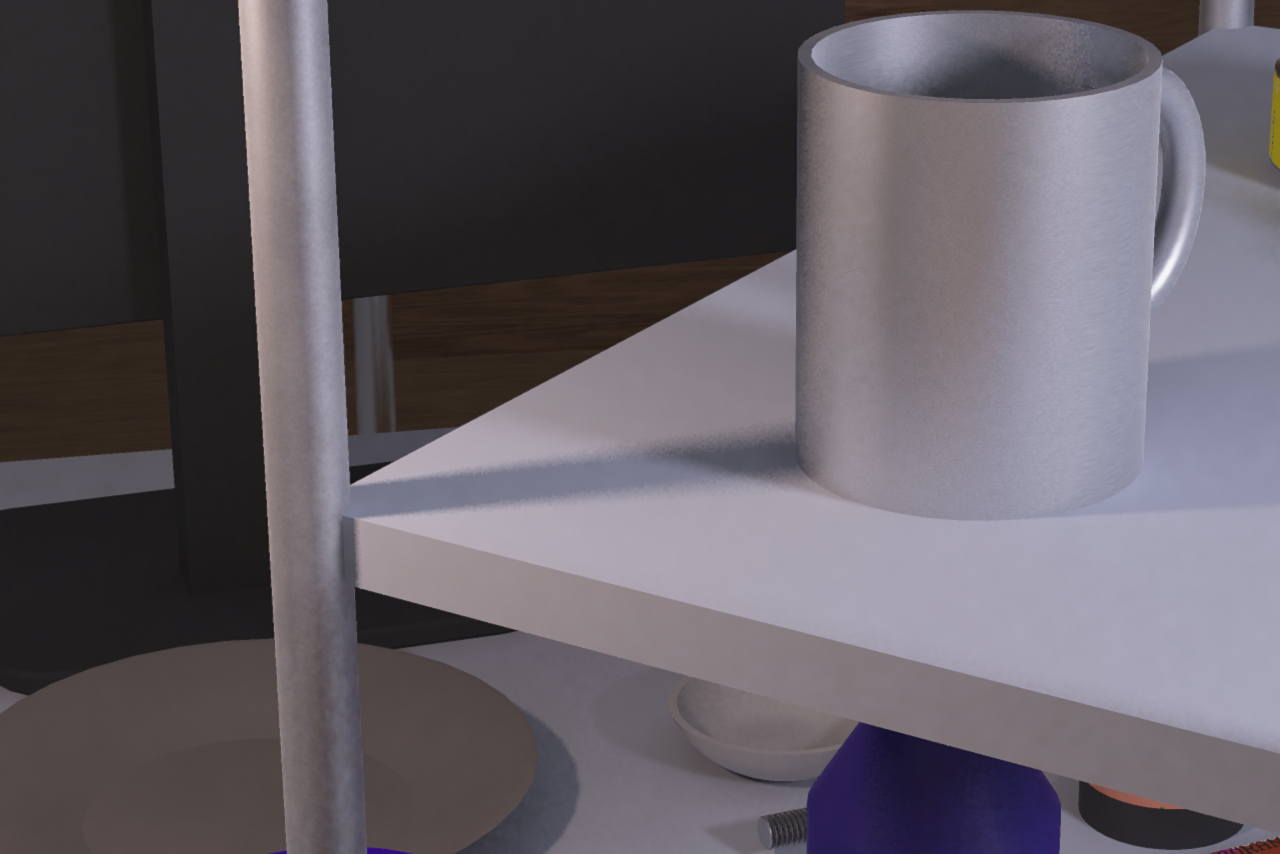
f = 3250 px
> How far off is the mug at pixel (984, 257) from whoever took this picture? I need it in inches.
26.9 inches
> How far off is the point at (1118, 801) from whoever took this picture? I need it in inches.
41.8 inches
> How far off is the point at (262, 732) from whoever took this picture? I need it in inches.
46.2 inches
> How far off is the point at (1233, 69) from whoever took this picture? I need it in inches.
41.4 inches
